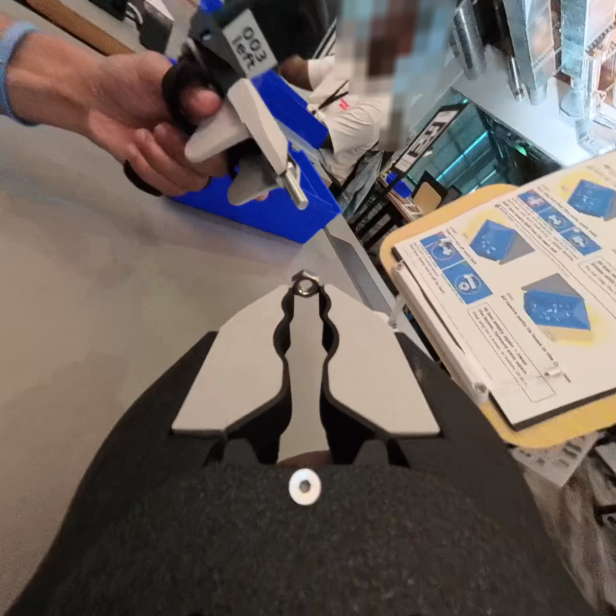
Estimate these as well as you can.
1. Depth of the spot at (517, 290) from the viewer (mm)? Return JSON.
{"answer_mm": 342}
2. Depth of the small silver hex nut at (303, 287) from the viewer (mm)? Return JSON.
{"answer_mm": 139}
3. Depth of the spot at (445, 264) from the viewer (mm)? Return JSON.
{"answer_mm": 384}
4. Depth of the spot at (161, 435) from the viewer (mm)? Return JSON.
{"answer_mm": 62}
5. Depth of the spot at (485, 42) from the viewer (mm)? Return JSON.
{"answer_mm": 4516}
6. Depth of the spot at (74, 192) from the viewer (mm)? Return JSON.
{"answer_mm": 268}
